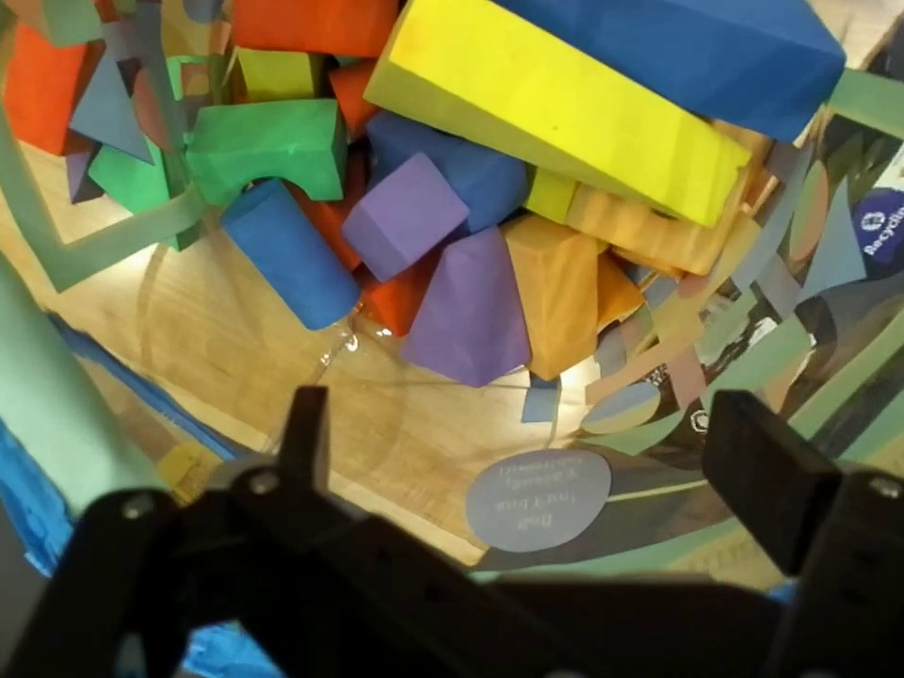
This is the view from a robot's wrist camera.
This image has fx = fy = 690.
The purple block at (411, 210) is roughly 37 mm across.
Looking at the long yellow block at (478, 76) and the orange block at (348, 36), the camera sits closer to the long yellow block.
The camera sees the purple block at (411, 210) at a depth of 310 mm.
